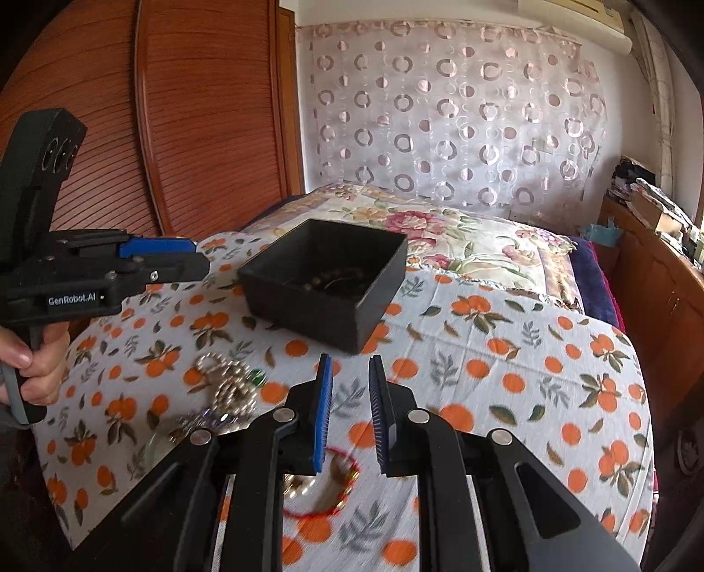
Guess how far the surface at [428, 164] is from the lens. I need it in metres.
The surface at [428, 164] sits about 1.796m away.
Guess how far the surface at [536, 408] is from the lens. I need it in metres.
The surface at [536, 408] sits about 0.165m away.
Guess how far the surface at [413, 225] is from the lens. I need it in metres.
The surface at [413, 225] sits about 1.082m away.
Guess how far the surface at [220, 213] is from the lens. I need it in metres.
The surface at [220, 213] sits about 0.991m away.
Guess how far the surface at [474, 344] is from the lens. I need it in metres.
The surface at [474, 344] sits about 0.224m away.
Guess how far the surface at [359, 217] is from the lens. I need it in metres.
The surface at [359, 217] sits about 1.153m away.
